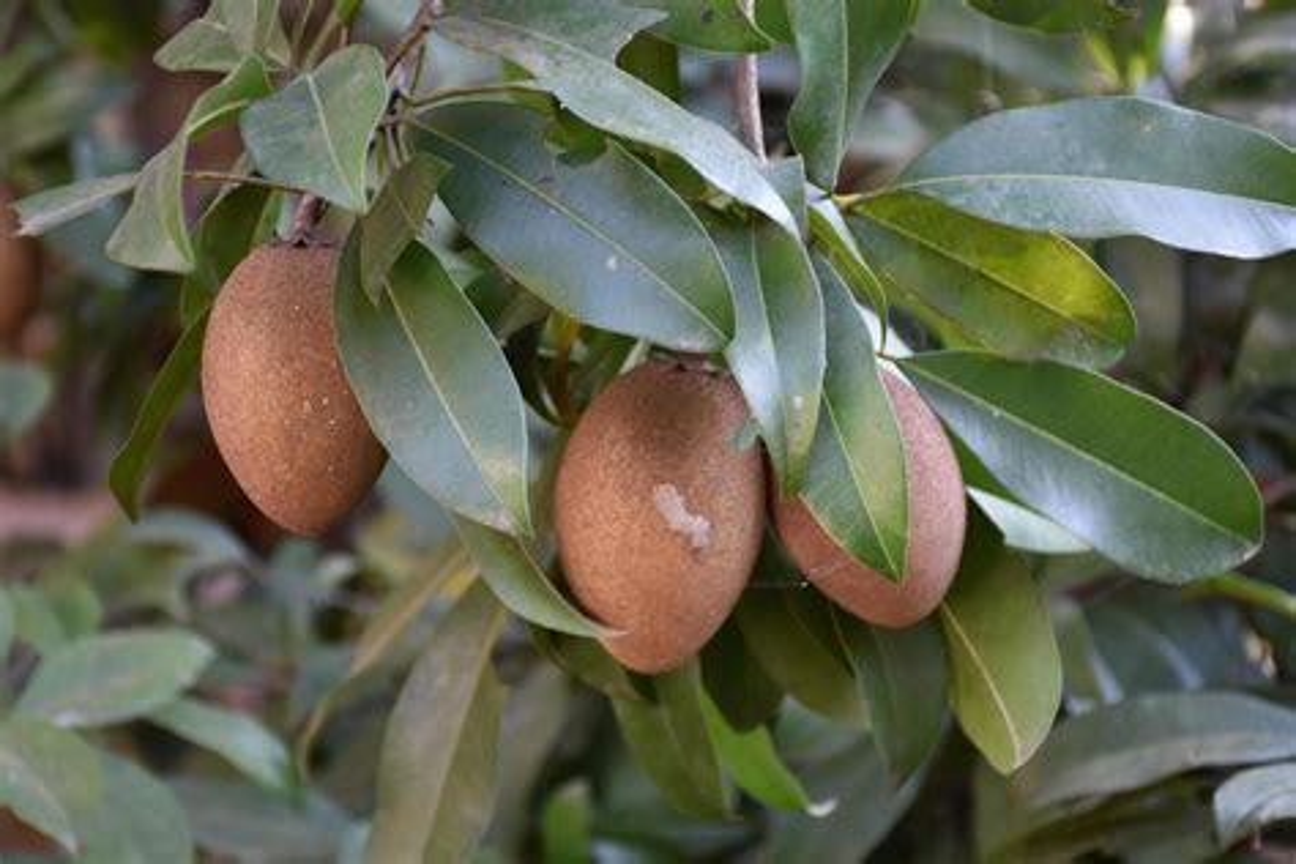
Check which is bigger: the sapodilla fruit seen at (660,512) or the green leaf seen at (1100,460). Answer in a sentence.

I'd go with the green leaf.

What gripper opening do I need for the green leaf seen at (1100,460), in centimeters? Tell me briefly.

About 4 centimeters across.

Please work out how wide the sapodilla fruit seen at (660,512) is. Answer in centimeters. Answer in a sentence.

I'd put it at 5 centimeters.

